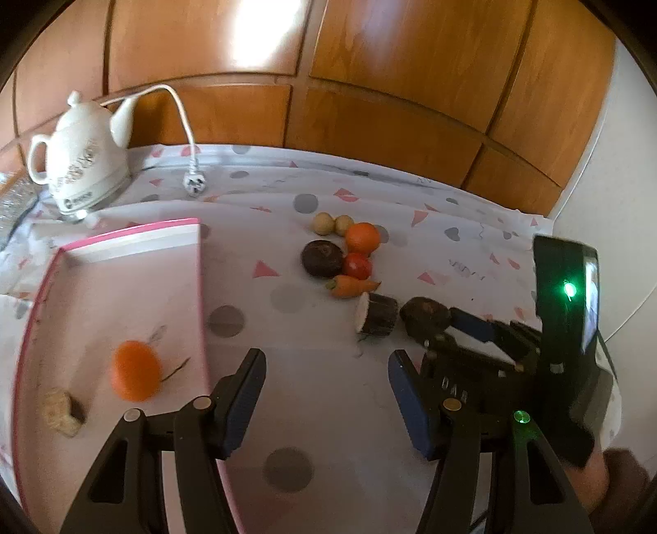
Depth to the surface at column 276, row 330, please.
Looks like 19.5 centimetres.

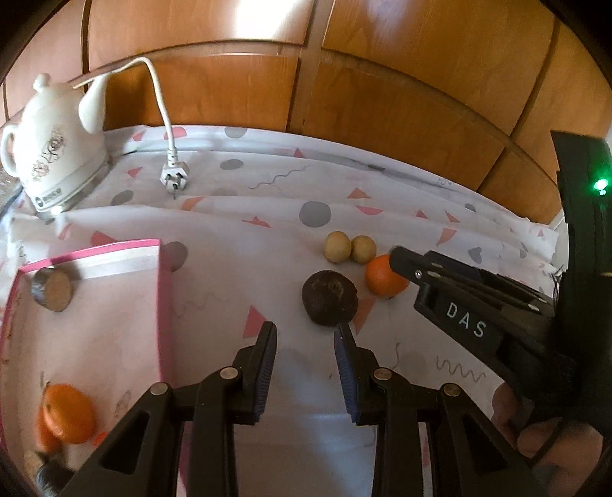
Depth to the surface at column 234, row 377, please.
Looks like 7.6 centimetres.

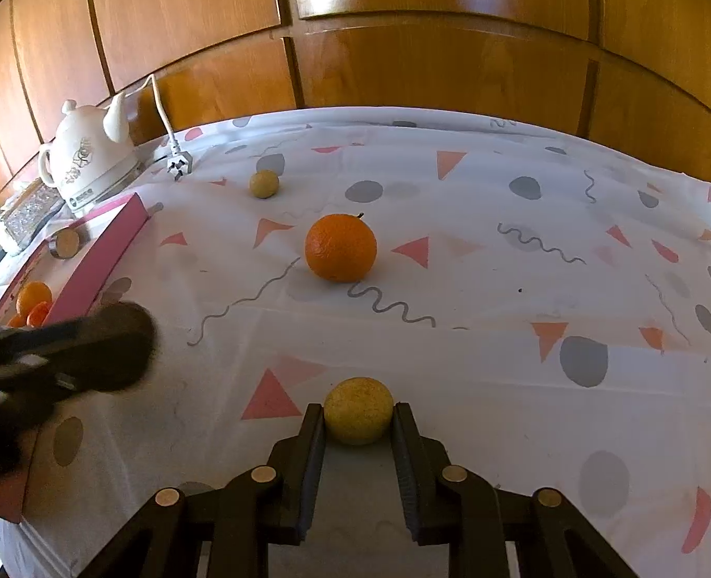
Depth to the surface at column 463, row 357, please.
Looks like 13.9 centimetres.

